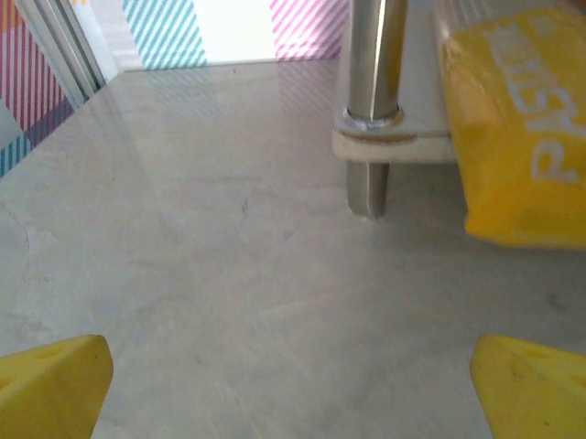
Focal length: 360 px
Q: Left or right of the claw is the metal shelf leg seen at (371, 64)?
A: It's right for the metal shelf leg seen at (371, 64).
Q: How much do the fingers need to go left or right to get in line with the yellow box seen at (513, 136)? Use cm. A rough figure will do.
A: Probably 7 cm to the right.
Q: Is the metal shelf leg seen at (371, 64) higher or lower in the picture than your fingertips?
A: The metal shelf leg seen at (371, 64) is higher in the picture.
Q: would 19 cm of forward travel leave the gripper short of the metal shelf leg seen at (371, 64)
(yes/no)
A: no
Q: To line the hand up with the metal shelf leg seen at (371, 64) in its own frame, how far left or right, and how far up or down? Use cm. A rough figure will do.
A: In the end effector's frame, pointing the fingers straight at the metal shelf leg seen at (371, 64) calls for a shift of 4 cm to the right and 6 cm up.
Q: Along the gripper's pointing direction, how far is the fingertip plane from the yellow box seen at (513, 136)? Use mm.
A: The yellow box seen at (513, 136) is 47 mm ahead.
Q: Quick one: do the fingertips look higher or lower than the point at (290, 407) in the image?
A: The fingertips are higher in the image.
